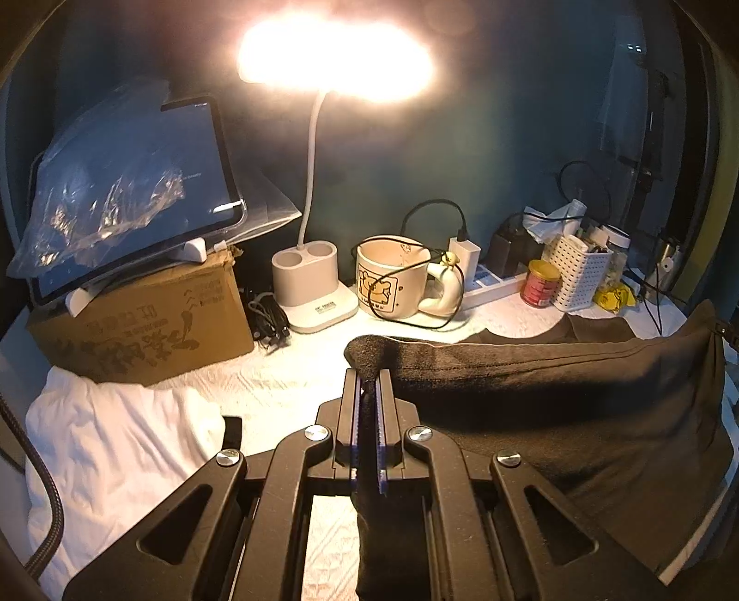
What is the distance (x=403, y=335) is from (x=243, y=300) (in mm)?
209

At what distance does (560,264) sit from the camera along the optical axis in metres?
0.382

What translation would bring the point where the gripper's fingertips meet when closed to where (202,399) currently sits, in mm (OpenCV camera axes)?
(-145, 47, 79)

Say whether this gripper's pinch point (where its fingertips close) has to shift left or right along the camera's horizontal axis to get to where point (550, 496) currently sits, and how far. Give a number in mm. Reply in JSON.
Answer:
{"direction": "right", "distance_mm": 45}

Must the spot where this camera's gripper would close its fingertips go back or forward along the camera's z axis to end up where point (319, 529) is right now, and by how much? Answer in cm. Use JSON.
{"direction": "forward", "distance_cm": 3.8}

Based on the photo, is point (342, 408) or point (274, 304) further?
point (274, 304)

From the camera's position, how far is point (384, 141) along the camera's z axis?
0.943 ft

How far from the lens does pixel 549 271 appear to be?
1.253 feet

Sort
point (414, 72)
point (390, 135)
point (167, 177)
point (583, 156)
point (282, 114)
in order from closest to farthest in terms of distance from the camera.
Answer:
point (167, 177) < point (414, 72) < point (282, 114) < point (390, 135) < point (583, 156)

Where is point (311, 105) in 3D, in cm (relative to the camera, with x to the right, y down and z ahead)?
(-5.7, -20.1, 22.9)

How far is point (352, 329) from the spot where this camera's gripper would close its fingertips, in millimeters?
228

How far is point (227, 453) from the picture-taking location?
66mm

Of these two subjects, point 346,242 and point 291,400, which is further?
point 346,242

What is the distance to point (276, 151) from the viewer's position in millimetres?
262

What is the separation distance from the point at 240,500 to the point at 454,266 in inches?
13.31

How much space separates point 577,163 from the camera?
12.96 inches

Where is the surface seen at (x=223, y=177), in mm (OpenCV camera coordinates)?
(-143, -127, 234)

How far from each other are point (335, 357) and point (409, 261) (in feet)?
0.498

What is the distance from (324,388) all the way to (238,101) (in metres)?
0.324

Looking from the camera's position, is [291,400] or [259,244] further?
[259,244]

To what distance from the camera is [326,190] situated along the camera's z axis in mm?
321

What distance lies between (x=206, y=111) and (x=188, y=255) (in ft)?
0.549

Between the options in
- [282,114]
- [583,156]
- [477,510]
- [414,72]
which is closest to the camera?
[477,510]

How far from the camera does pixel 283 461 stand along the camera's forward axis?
0.212 feet

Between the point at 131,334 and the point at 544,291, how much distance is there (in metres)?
0.545

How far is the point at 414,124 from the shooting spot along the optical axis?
27.2 cm

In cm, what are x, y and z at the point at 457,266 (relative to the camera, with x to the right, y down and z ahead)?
(12.0, -5.2, 36.1)
